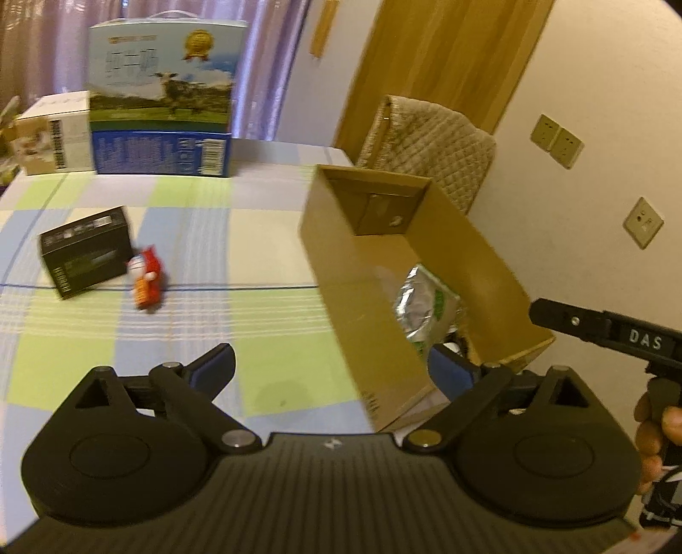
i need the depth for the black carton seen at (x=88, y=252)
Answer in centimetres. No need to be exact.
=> About 30cm.
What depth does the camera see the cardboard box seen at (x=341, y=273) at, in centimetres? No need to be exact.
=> About 37cm.
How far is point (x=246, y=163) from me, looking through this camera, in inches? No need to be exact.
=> About 25in.
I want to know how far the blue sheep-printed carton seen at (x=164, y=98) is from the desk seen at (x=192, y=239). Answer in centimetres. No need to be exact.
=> About 26cm.
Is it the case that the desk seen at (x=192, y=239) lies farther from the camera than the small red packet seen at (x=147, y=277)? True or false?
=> True.
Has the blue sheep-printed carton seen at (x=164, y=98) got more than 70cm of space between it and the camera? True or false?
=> False.
